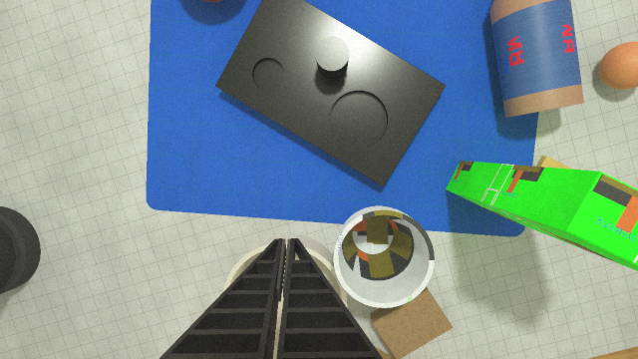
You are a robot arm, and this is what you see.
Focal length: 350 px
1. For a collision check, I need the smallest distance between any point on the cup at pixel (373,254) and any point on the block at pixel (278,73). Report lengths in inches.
0.8 inches
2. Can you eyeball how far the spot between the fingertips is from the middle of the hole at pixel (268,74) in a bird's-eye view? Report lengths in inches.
4.7 inches
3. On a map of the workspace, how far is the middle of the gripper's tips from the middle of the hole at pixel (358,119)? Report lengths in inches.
3.2 inches
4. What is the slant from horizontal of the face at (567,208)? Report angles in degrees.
90 deg
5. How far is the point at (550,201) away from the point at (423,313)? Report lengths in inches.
7.5 inches
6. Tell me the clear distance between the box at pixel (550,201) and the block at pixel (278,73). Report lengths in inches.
2.1 inches
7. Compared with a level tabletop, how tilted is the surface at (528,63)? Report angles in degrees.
40 deg
